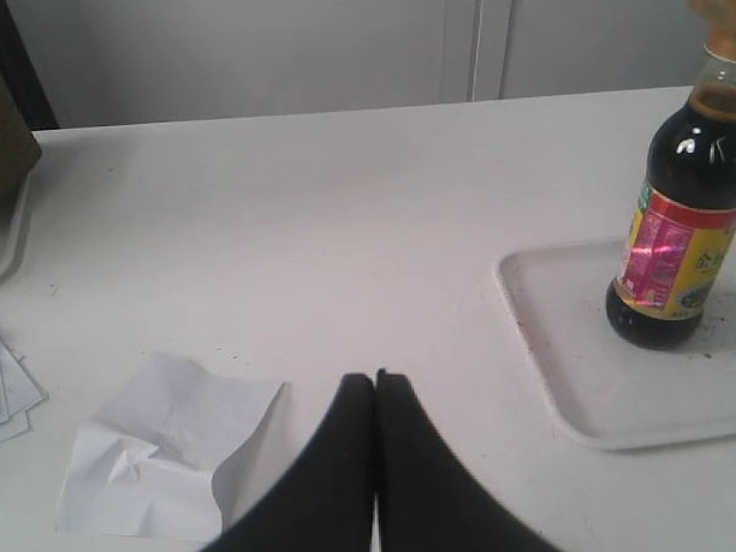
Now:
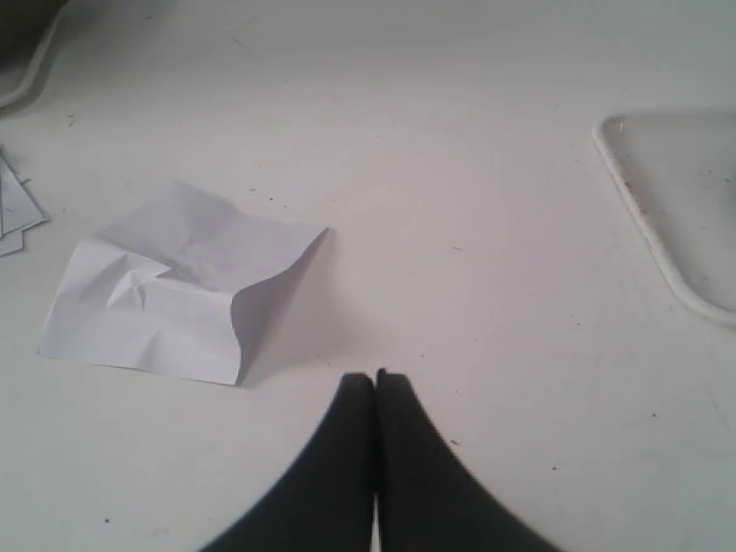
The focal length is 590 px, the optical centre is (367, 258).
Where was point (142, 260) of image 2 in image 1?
[134, 441]
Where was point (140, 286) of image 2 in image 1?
[134, 465]
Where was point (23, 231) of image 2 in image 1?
[26, 411]
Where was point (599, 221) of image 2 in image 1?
[499, 357]
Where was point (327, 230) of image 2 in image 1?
[284, 384]
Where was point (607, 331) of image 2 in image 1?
[506, 461]
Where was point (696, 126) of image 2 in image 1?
[574, 258]
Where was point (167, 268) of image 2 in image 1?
[156, 447]
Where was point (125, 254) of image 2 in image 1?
[120, 437]
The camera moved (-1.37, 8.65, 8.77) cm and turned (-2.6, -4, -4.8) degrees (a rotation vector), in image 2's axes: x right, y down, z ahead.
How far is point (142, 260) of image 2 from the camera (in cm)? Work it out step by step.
Same point in image 1: (134, 441)
Lens distortion: small
With the camera's turn undone = (134, 441) rotated by (2.6, 4, 4.8) degrees = (170, 390)
Shift in y = 390 - 260 = 130 px
Pixels from centre = 390 - 258 = 132 px
Depth = (focal length * move down - pixels from centre * move ahead) / shift = (590 * 8.65 - 132 * 8.77) / 130 = (5103.5 - 1157.64) / 130 = 3945.86 / 130 = 30.4 cm
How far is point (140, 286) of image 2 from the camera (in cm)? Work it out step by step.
Same point in image 1: (134, 465)
Lens distortion: small
With the camera's turn undone = (134, 465) rotated by (2.6, 4, 4.8) degrees = (169, 413)
Shift in y = 413 - 286 = 127 px
Pixels from centre = 413 - 258 = 155 px
Depth = (focal length * move down - pixels from centre * move ahead) / shift = (590 * 8.65 - 155 * 8.77) / 127 = (5103.5 - 1359.35) / 127 = 3744.15 / 127 = 29.5 cm
